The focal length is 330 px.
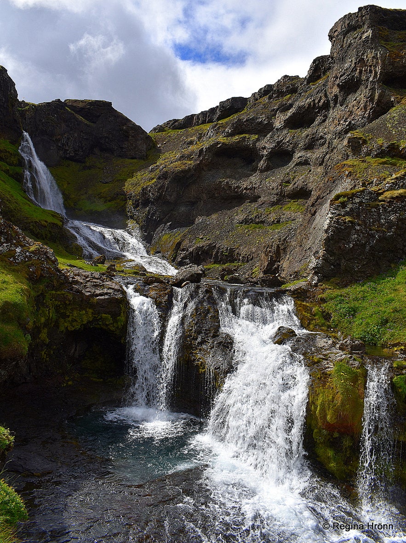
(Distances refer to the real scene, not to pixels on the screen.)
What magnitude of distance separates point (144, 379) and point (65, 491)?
8.69 meters

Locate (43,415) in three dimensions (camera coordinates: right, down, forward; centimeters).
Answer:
(-773, 698, 1590)

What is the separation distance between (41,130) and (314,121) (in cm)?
5575

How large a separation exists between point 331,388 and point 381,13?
4934 cm

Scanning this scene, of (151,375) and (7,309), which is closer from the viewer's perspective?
(7,309)

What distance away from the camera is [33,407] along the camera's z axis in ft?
53.3

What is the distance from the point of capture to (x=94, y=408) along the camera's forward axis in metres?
17.8

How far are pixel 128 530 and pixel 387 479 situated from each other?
9021 millimetres

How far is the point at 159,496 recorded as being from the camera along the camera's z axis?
11.2 meters

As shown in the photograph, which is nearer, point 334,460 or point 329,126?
point 334,460

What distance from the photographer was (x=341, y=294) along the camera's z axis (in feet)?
76.2

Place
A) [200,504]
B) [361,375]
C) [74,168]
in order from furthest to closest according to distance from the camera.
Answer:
[74,168] → [361,375] → [200,504]

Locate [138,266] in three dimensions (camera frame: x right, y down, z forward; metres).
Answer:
(-7.54, -0.61, 38.16)

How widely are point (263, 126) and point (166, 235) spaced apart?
25098 mm

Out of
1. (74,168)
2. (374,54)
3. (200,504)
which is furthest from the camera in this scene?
(74,168)

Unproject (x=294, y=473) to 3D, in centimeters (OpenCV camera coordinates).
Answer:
(351, 779, 1266)

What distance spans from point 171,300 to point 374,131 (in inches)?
1036

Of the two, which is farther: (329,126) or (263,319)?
(329,126)

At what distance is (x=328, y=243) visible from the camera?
25188 millimetres

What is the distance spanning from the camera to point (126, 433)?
15.6m

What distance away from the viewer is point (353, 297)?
22688mm

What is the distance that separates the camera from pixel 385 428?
40.4ft

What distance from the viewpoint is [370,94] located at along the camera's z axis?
119 ft
